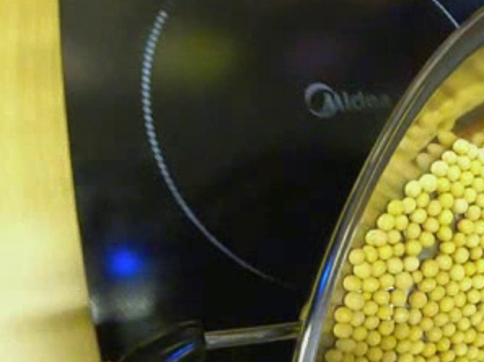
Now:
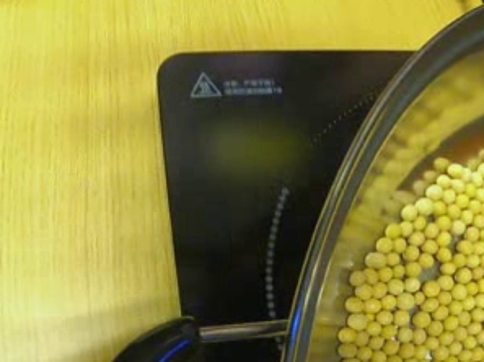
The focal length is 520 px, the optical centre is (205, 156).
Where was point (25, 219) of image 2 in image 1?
out of view
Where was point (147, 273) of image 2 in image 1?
[46, 106]
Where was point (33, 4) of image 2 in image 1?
out of view
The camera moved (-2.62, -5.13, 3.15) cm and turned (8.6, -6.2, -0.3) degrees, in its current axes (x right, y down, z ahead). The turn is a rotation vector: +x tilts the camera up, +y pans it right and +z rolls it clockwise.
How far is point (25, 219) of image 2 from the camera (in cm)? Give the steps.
Same point in image 1: out of view, so can't triangulate
Estimated depth ≈ 23.7 cm
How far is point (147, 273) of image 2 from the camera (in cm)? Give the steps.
Same point in image 1: (46, 106)
Lens distortion: too large to triangulate
Estimated depth ≈ 23.4 cm
